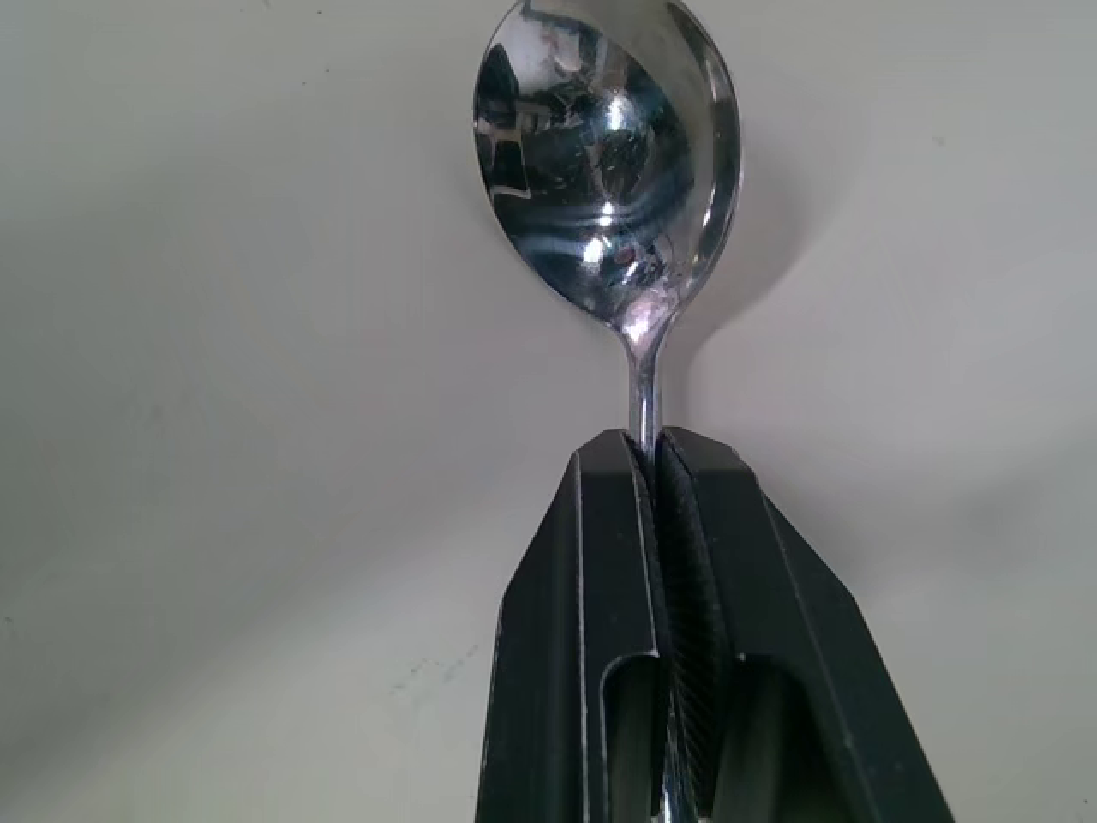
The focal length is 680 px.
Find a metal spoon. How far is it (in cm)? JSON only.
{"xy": [609, 165], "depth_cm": 10.0}
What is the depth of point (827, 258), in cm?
11.2
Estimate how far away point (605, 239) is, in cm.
10.2
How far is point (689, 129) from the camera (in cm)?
9.7
